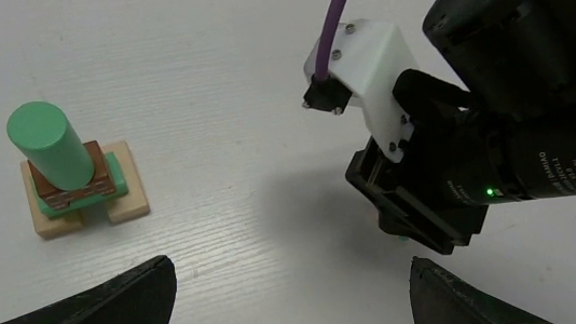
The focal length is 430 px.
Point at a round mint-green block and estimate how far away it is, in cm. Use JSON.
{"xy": [39, 129], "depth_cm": 22.2}
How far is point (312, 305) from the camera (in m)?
0.347
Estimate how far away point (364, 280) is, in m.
0.363
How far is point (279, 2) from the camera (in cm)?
43.4
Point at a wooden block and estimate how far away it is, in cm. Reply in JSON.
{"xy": [131, 206], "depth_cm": 32.6}
